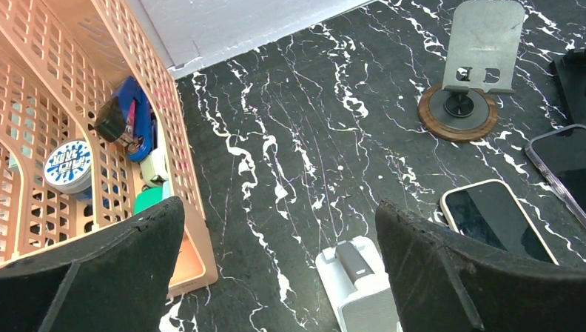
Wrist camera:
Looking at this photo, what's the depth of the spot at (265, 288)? 34.2 cm.
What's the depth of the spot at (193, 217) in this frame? 34.2 cm.
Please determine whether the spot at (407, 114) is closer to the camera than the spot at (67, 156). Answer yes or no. No.
